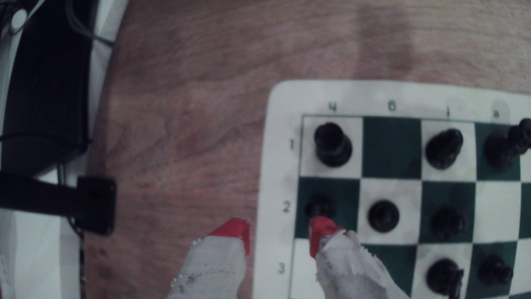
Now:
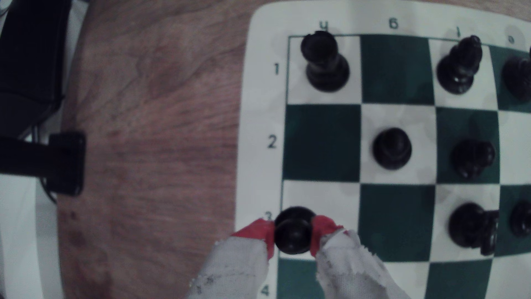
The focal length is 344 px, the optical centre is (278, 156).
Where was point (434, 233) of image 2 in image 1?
[414, 283]
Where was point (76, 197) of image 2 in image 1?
[107, 237]
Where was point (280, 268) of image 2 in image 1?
out of view
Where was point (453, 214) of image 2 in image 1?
[431, 268]
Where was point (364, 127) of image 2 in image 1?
[362, 198]
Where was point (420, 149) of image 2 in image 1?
[407, 216]
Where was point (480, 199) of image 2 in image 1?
[454, 255]
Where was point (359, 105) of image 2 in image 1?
[359, 180]
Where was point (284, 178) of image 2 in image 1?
[295, 237]
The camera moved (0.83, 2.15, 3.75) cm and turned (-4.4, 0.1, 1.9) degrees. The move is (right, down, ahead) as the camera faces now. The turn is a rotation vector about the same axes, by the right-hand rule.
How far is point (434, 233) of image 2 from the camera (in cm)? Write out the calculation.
In image 1: (414, 283)
Lens distortion: too large to triangulate
Depth ≈ 14.5 cm
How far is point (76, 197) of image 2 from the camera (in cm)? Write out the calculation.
In image 1: (107, 237)
Lens distortion: too large to triangulate
Depth ≈ 20.6 cm
